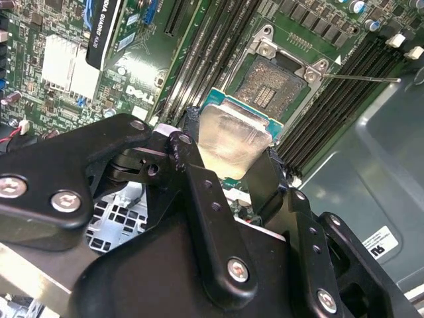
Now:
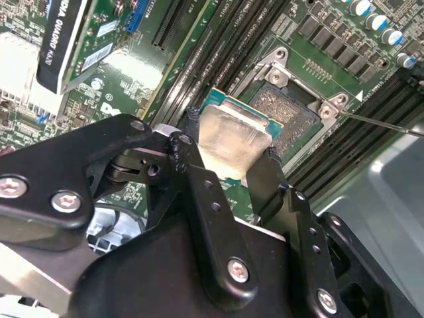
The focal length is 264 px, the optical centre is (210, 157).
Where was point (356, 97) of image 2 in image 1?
[335, 61]
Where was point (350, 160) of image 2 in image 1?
[338, 118]
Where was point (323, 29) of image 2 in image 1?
[299, 6]
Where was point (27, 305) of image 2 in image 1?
hidden
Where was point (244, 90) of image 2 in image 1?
[241, 64]
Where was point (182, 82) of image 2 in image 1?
[190, 61]
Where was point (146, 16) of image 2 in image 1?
[158, 11]
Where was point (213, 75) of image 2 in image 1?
[214, 54]
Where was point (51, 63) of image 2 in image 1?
[97, 46]
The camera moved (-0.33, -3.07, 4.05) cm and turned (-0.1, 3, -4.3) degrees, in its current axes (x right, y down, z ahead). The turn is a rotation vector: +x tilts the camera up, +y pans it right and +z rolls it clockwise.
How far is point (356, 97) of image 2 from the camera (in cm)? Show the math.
Match in image 1: (335, 61)
Lens distortion: small
With the camera's turn undone = (335, 61) rotated by (0.1, -3, 4.3) degrees = (325, 72)
Parallax in x = 325 − 356 = -31 px
Pixels from centre = 325 − 210 = 115 px
Depth = (focal length × move right − pixels from centre × move ahead) ÷ parallax = (264 × (-0.33) − 115 × 4.05) ÷ (-31) = (-87.12 − 465.75) ÷ (-31) = -552.87 ÷ (-31) = 17.8 cm
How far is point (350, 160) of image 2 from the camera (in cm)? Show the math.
Match in image 1: (338, 118)
Lens distortion: small
With the camera's turn undone = (338, 118) rotated by (0.1, -3, 4.3) degrees = (324, 127)
Parallax in y = 127 − 160 = -33 px
Pixels from centre = 127 − 157 = -30 px
Depth = (focal length × move down − pixels from centre × move ahead) ÷ parallax = (264 × (-3.07) − (-30) × 4.05) ÷ (-33) = (-810.48 − (-121.5)) ÷ (-33) = -688.98 ÷ (-33) = 20.9 cm
